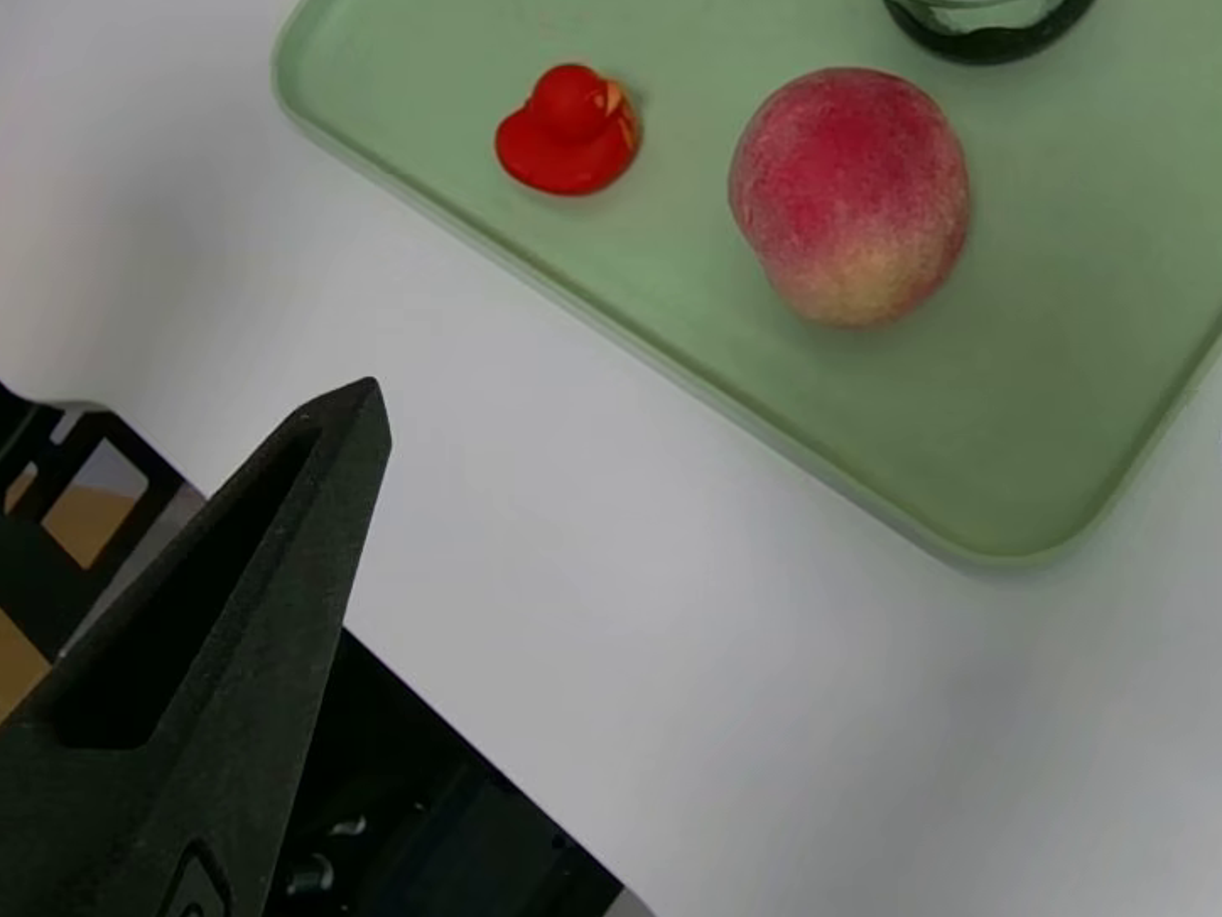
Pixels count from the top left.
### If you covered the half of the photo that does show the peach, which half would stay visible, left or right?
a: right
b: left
b

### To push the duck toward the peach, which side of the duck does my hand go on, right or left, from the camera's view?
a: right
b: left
b

